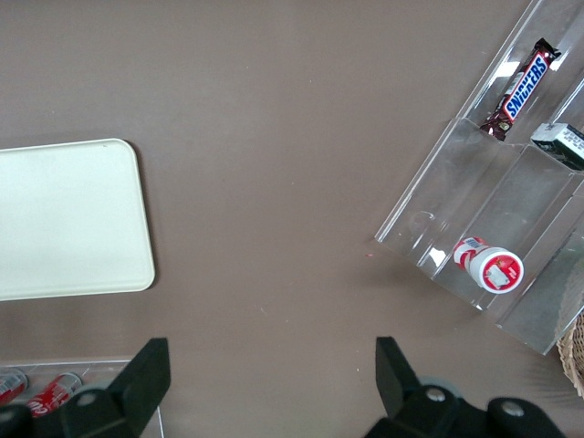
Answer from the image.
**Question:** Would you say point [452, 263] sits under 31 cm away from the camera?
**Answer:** no

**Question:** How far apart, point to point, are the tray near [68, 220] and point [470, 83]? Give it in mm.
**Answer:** about 672 mm

